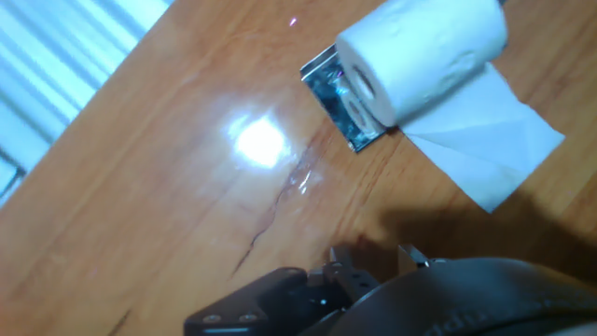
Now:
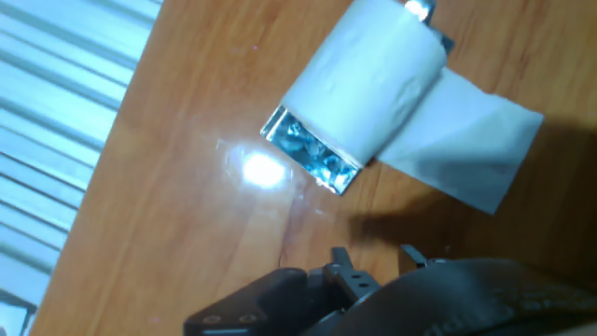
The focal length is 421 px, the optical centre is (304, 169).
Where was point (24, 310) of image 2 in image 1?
[14, 169]
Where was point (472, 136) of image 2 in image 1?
[495, 136]
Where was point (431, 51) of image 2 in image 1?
[494, 31]
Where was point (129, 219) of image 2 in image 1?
[146, 113]
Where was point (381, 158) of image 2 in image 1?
[405, 129]
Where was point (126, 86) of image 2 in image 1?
out of view
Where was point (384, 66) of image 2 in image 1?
[450, 29]
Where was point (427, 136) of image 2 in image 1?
[454, 123]
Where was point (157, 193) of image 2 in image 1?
[181, 97]
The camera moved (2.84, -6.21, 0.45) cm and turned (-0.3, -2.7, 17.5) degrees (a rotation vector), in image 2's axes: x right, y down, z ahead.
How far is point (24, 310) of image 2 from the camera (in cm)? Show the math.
Match in image 1: (14, 169)
Lens distortion: small
Without the rotation = (14, 169) rotated by (0.3, 2.7, -17.5) degrees = (55, 248)
Shift in y = 248 - 310 = -62 px
Pixels from centre = 248 - 169 = 79 px
Depth = (focal length × move down - pixels from centre × move ahead) / shift = (421 × (-6.21) - 79 × 0.45) / (-62) = (-2614.41 - 35.55) / (-62) = -2649.96 / (-62) = 42.7 cm
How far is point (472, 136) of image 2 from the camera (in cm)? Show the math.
Match in image 1: (495, 136)
Lens distortion: small
Without the rotation = (495, 136) rotated by (0.3, 2.7, -17.5) degrees = (500, 73)
Shift in y = 73 - 136 = -63 px
Pixels from centre = 73 - 169 = -96 px
Depth = (focal length × move down - pixels from centre × move ahead) / shift = (421 × (-6.21) - (-96) × 0.45) / (-63) = (-2614.41 - (-43.2)) / (-63) = -2571.21 / (-63) = 40.8 cm
